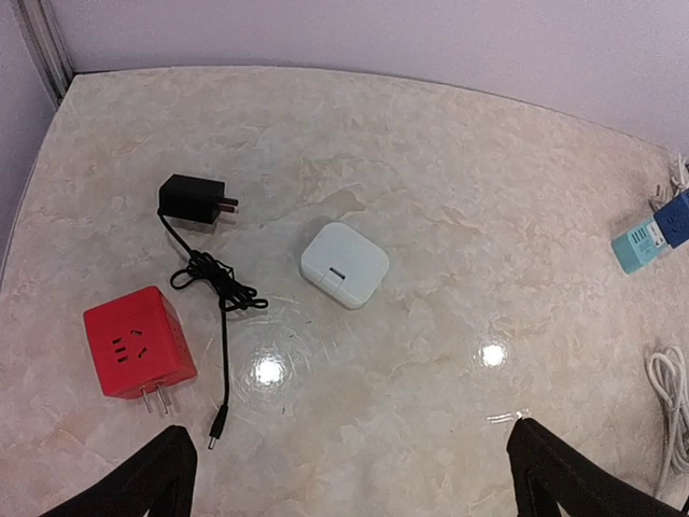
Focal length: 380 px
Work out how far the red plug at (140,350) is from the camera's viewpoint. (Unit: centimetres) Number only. 21.1
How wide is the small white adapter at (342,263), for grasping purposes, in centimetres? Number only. 6.4
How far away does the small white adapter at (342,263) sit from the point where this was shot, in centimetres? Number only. 31.0
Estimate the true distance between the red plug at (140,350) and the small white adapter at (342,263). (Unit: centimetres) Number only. 17.0
